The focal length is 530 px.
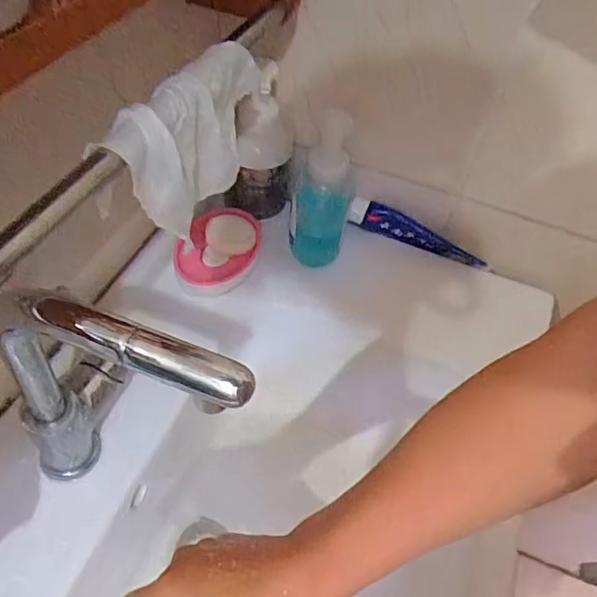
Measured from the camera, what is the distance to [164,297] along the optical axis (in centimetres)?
57.2

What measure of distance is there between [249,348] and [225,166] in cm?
24.0

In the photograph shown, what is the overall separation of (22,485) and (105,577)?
0.14 meters

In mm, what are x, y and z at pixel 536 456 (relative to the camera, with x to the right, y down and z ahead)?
(127, 84, 281)

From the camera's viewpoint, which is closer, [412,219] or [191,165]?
[191,165]

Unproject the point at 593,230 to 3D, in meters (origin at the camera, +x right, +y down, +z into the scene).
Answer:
(0.319, -0.074, 0.569)

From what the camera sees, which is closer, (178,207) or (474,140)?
(178,207)

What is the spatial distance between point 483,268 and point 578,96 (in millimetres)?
222

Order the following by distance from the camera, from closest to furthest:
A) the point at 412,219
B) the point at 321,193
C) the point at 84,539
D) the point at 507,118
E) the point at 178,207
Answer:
1. the point at 178,207
2. the point at 84,539
3. the point at 507,118
4. the point at 321,193
5. the point at 412,219

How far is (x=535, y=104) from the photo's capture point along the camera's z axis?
50.3 centimetres

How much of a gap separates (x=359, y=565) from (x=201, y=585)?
98 millimetres

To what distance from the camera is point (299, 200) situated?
58.0 cm

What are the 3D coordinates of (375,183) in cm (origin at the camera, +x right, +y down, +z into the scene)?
(9.2, -13.7, 62.7)

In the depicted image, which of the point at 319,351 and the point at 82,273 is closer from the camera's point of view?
the point at 82,273

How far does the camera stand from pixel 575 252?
59.0cm

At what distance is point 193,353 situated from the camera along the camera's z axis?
0.887 feet

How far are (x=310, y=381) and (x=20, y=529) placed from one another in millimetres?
315

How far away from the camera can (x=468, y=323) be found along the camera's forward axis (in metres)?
0.61

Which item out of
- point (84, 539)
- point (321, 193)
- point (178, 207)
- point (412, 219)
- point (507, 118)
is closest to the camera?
point (178, 207)

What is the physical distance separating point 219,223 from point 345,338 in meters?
0.20

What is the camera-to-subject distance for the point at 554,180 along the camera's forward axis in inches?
21.82

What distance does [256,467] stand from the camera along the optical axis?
0.61m

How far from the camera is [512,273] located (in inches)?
25.08
